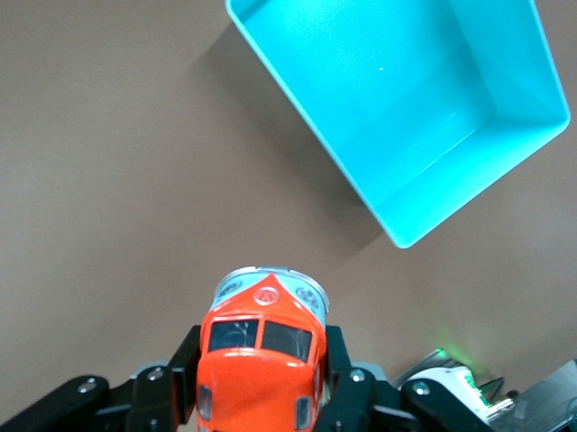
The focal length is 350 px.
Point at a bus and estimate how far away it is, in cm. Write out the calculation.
Position in the image: (265, 293)
Endpoints: (201, 347), (325, 354)
Span in the image = sqrt((325 - 201)**2 + (354 - 347)**2) = 124 px
True span ~ 4.4 cm
Depth = focal length * true span / span in the image = 350 * 4.4 / 124 = 12.4 cm
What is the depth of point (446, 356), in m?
0.648
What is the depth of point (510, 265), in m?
0.591
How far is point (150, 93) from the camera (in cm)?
38.9
